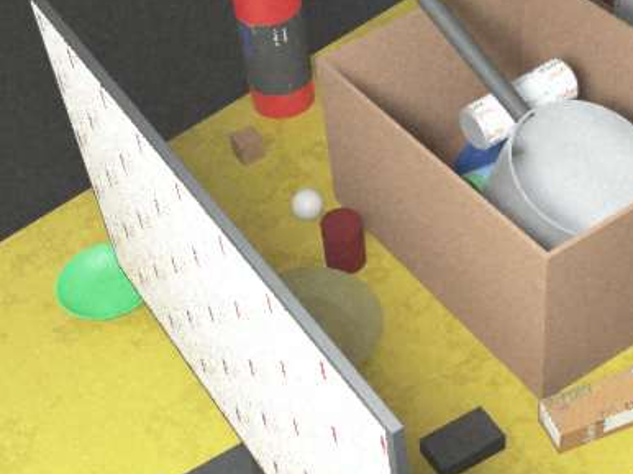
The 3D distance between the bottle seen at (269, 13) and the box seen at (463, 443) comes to 2 feet.
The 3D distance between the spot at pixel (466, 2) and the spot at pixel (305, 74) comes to 1 foot.
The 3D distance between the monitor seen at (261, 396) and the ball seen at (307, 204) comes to 2 feet.
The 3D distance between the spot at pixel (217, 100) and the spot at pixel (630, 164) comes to 6 feet.
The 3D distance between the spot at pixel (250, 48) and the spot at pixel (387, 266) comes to 1 foot.
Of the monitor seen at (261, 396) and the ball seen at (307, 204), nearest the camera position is the monitor.
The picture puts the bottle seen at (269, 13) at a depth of 5 feet.
